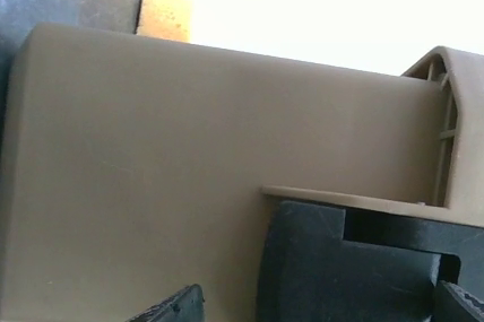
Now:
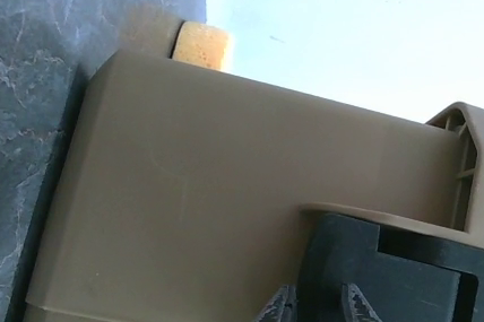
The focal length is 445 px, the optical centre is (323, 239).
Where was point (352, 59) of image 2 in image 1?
[338, 3]
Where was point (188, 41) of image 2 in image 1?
[154, 1]
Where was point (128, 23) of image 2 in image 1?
out of view
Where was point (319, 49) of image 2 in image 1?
out of view
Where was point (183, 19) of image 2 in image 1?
out of view
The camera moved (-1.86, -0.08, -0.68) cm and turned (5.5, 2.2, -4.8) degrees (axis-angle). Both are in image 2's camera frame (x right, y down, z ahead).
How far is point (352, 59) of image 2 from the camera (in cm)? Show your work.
Same point in image 1: (338, 3)
Lens distortion: small
Corrected for the turn = (338, 3) rotated by (-5.5, -2.2, 4.8) degrees = (338, 57)
Shift in x = 338 − 352 = -14 px
Pixels from centre = 338 − 323 = 15 px
Depth = (focal length × move right − pixels from centre × move ahead) / shift = (445 × (-1.86) − 15 × (-0.68)) / (-14) = (-827.7 − (-10.2)) / (-14) = -817.5 / (-14) = 58.4 cm
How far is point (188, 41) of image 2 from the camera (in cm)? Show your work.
Same point in image 1: (154, 1)
Lens distortion: small
Corrected for the turn = (154, 1) rotated by (-5.5, -2.2, 4.8) degrees = (161, 37)
Shift in x = 161 − 188 = -27 px
Pixels from centre = 161 − 323 = -162 px
Depth = (focal length × move right − pixels from centre × move ahead) / shift = (445 × (-1.86) − (-162) × (-0.68)) / (-27) = (-827.7 − 110.16) / (-27) = -937.86 / (-27) = 34.7 cm
